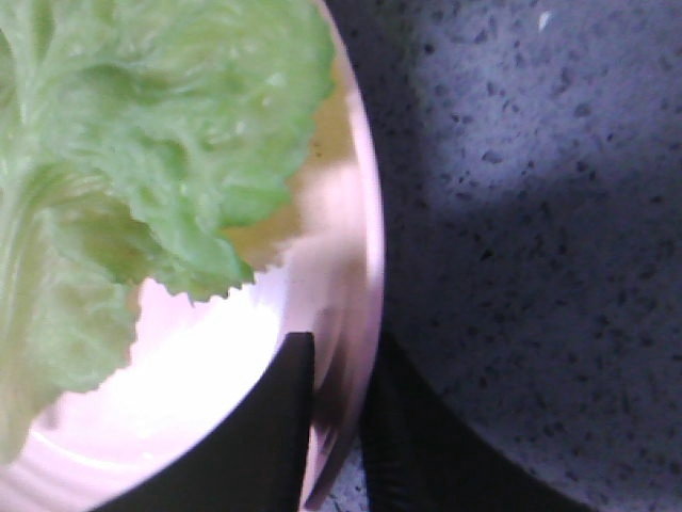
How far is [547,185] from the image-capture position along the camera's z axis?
0.114 meters

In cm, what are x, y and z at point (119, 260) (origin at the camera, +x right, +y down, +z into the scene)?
(-5.5, 0.5, 13.3)

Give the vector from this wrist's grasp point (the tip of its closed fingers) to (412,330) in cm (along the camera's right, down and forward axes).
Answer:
(1.8, -0.8, 0.7)

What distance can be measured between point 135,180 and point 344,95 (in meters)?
0.045

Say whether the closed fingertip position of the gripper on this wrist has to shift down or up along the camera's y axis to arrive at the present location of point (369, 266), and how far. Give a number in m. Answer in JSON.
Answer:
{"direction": "up", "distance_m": 0.025}

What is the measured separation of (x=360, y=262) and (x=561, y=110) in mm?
53

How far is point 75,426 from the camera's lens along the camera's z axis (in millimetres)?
161

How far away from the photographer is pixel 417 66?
120 millimetres

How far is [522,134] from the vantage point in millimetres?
115

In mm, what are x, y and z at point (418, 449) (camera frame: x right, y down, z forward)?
(11, 29, 73)

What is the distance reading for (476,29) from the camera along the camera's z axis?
0.378 feet

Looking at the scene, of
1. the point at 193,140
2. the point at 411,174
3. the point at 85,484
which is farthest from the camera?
the point at 85,484

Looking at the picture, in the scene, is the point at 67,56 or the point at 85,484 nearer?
the point at 67,56

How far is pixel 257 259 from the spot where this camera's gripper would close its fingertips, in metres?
0.033

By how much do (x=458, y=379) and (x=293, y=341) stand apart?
0.140 feet

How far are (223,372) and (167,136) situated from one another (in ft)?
0.217

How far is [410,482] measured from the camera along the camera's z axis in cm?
6.4

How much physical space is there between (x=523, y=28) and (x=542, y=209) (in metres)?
0.039

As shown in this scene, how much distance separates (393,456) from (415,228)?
6.0cm

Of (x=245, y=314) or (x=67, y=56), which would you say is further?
(x=245, y=314)

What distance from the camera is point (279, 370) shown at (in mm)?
96

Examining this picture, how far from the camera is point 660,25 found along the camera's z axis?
0.106 meters

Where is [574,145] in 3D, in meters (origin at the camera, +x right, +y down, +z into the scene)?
(0.049, -0.020, 0.112)

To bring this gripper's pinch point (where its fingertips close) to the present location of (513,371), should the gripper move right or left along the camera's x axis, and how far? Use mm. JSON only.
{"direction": "right", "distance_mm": 39}

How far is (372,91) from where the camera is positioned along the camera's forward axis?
0.123m

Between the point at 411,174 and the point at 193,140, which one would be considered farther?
the point at 411,174

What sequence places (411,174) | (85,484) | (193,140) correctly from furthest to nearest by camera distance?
(85,484), (411,174), (193,140)
